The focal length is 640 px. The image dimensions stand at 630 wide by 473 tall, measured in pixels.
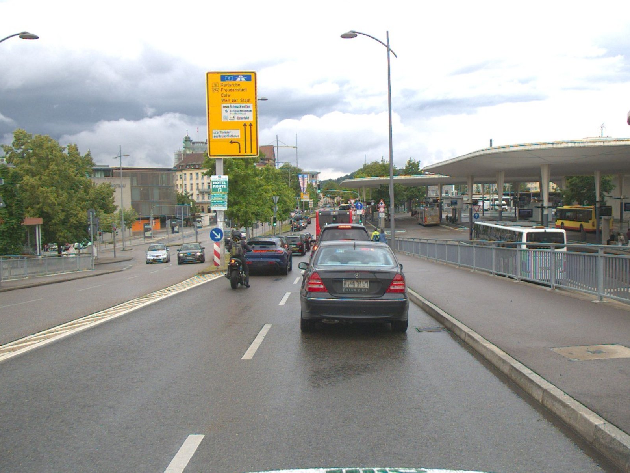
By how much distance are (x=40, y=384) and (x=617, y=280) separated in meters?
9.19

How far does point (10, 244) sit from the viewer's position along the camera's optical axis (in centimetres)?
2990

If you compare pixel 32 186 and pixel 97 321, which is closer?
pixel 97 321

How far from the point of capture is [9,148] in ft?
189

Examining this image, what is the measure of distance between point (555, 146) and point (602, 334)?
101 ft

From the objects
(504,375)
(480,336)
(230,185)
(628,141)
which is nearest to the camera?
(504,375)

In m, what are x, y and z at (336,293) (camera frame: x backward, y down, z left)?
(-9.19, 0.78, -0.31)

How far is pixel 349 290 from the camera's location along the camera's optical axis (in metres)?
9.18

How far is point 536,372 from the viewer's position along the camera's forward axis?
248 inches

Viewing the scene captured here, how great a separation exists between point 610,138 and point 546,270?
24.5 m

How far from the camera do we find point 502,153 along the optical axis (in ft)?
130

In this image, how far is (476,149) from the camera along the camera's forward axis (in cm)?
4358

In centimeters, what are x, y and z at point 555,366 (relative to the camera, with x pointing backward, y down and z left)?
(-644, 127, -247)

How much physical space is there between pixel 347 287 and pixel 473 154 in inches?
1416

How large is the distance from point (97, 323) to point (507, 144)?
32.9 metres

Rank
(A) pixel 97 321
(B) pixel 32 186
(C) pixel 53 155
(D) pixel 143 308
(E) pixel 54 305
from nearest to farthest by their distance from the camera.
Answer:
(A) pixel 97 321 < (D) pixel 143 308 < (E) pixel 54 305 < (B) pixel 32 186 < (C) pixel 53 155

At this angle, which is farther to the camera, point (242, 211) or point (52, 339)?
point (242, 211)

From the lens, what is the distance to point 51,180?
56.7 m

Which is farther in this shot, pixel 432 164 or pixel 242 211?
pixel 432 164

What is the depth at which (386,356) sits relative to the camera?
316 inches

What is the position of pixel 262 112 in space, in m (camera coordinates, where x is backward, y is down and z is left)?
(-29.27, -5.40, 2.40)

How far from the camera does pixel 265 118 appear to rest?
97.3ft

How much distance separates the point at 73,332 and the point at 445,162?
46.6 meters
